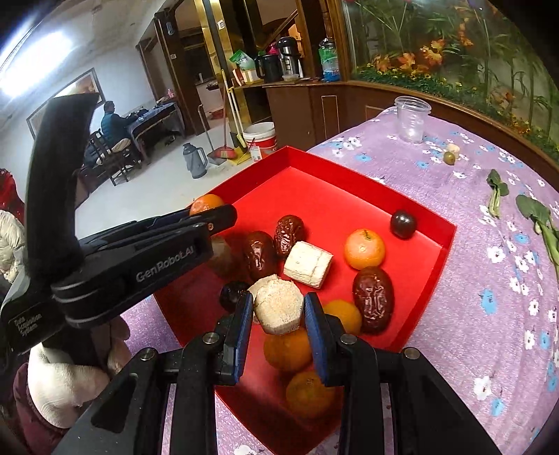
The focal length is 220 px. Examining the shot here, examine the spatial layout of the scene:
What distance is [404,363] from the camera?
0.189 feet

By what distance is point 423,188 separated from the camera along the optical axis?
0.239 m

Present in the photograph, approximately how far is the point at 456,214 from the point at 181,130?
404.1 centimetres

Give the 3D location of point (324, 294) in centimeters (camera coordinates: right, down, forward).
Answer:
(4.0, 4.3, 17.0)

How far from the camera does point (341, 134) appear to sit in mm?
389

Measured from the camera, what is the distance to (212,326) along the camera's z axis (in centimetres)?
16.5

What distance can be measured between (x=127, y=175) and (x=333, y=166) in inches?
142.33

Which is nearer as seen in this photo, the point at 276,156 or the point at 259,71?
the point at 276,156

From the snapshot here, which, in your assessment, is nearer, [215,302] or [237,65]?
[215,302]

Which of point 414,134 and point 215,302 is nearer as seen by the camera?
point 215,302

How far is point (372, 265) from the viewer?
0.524ft

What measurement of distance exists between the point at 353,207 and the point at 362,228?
0.031 m

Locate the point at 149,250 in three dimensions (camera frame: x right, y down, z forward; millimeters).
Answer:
(-51, 4, 76)

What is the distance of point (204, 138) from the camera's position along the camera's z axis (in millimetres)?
2855

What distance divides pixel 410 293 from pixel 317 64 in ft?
5.025

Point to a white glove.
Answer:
(59, 382)

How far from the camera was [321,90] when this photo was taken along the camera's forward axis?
1.106 meters

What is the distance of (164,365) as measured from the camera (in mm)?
64
